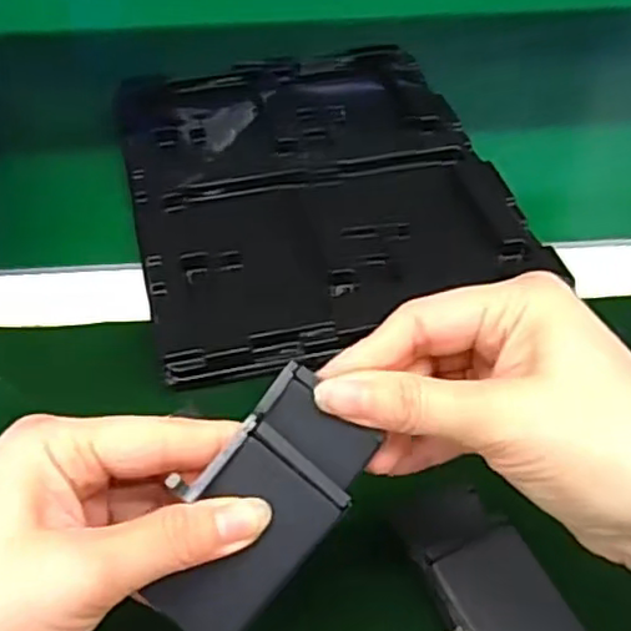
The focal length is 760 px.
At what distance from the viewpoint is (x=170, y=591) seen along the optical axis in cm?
24.3

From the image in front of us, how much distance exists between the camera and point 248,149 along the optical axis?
499 mm

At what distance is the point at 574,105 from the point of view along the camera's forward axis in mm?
870

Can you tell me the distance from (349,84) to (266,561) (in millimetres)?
409

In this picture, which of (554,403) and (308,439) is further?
(308,439)

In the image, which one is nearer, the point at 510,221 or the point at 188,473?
the point at 188,473

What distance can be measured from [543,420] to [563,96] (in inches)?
29.16

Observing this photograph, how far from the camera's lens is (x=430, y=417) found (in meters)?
0.233

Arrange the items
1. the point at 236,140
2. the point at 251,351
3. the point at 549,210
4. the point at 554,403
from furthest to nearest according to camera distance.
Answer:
1. the point at 549,210
2. the point at 236,140
3. the point at 251,351
4. the point at 554,403

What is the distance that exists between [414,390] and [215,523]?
74 mm

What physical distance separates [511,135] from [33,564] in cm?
81.5

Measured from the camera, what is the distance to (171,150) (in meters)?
0.485

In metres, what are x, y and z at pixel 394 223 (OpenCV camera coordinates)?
(0.046, -0.053, 0.443)

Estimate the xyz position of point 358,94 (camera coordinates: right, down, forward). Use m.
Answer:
(0.031, -0.162, 0.561)

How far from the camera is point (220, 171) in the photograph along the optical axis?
48.2cm

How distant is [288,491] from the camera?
24.7 cm

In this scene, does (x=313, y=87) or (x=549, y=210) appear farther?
(x=549, y=210)

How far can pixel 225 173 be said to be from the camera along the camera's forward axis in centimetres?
48.1

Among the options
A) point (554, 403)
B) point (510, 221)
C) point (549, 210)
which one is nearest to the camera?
point (554, 403)

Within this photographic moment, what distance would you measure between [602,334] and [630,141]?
2.285 feet

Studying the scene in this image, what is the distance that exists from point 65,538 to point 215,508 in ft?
0.156

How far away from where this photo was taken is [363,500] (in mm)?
320

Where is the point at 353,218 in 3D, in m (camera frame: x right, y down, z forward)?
(0.022, -0.057, 0.447)
